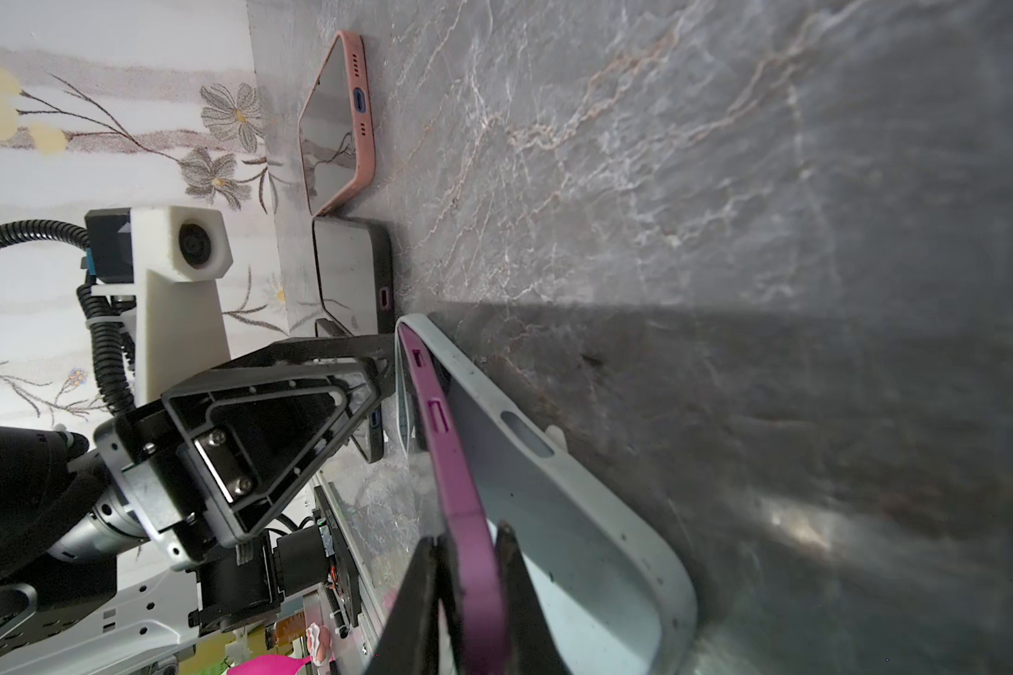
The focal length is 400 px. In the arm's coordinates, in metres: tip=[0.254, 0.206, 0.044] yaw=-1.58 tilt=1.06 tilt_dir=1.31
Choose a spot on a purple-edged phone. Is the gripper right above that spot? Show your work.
Purple-edged phone: pixel (457, 460)
Spot straight below the gripper: (578, 506)
Error right in the picture ≈ -0.001 m
Error up in the picture ≈ 0.024 m
Picture right, in the arm's axes = (cos(yaw), sin(yaw)) = (cos(-1.58), sin(-1.58)) = (-0.009, -1.000)
Picture up, in the arm's axes = (-sin(yaw), cos(yaw)) = (1.000, -0.009)
Move = error right × picture right + error up × picture up = -0.001 × (-0.009, -1.000) + 0.024 × (1.000, -0.009) = (0.024, 0.001) m
Goal = tip + move = (0.254, 0.206) + (0.024, 0.001) = (0.278, 0.207) m
Length of the move = √(0.024² + 0.001²) = 0.024 m
Lined up (within 0.02 m)? 0.024 ≥ 0.02, so no
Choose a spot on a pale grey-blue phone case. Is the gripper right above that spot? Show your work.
Pale grey-blue phone case: pixel (591, 532)
Spot straight below the gripper: (578, 506)
Error right in the picture ≈ 0.014 m
Error up in the picture ≈ 0.007 m, after correcting for the viewing angle (in raw pixels, the point is below the landing spot)
Picture right, in the arm's axes = (cos(yaw), sin(yaw)) = (cos(-1.58), sin(-1.58)) = (-0.009, -1.000)
Picture up, in the arm's axes = (-sin(yaw), cos(yaw)) = (1.000, -0.009)
Move = error right × picture right + error up × picture up = 0.014 × (-0.009, -1.000) + 0.007 × (1.000, -0.009) = (0.007, -0.014) m
Goal = tip + move = (0.254, 0.206) + (0.007, -0.014) = (0.261, 0.192) m
Length of the move = √(0.007² + (-0.014)²) = 0.016 m
Lined up (within 0.02 m)? 0.016 < 0.02, so yes
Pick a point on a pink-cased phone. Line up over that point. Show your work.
Pink-cased phone: pixel (339, 121)
Spot straight below the gripper: (578, 506)
Error right in the picture ≈ -0.186 m
Error up in the picture ≈ 0.129 m
Picture right, in the arm's axes = (cos(yaw), sin(yaw)) = (cos(-1.58), sin(-1.58)) = (-0.009, -1.000)
Picture up, in the arm's axes = (-sin(yaw), cos(yaw)) = (1.000, -0.009)
Move = error right × picture right + error up × picture up = -0.186 × (-0.009, -1.000) + 0.129 × (1.000, -0.009) = (0.131, 0.185) m
Goal = tip + move = (0.254, 0.206) + (0.131, 0.185) = (0.385, 0.391) m
Length of the move = √(0.131² + 0.185²) = 0.227 m
Lined up before the move (within 0.02 m)? 0.227 ≥ 0.02, so no
